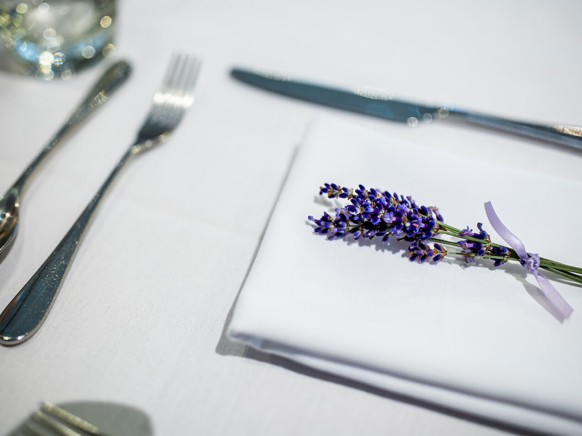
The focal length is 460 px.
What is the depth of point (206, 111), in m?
0.306
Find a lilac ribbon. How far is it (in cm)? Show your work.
Location: (529, 263)
Edge pixels: (484, 205), (569, 315)
Span in the image = √((569 - 484)² + (315 - 205)²) = 139 px
Real span ≈ 6.0 cm
Distance from the camera = focal length × real span / span in the image = 460 × 6.0 / 139 = 19.9 cm
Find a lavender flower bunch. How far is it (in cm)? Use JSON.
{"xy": [421, 230], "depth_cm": 20.3}
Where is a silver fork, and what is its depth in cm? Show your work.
Location: (62, 256)
Edge pixels: (2, 343), (196, 59)
Span in the image = √((196 - 2)² + (343 - 59)²) = 344 px
Real span ≈ 16.9 cm
Distance from the camera = focal length × real span / span in the image = 460 × 16.9 / 344 = 22.6 cm
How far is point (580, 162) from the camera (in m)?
0.275
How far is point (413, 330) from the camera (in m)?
0.186
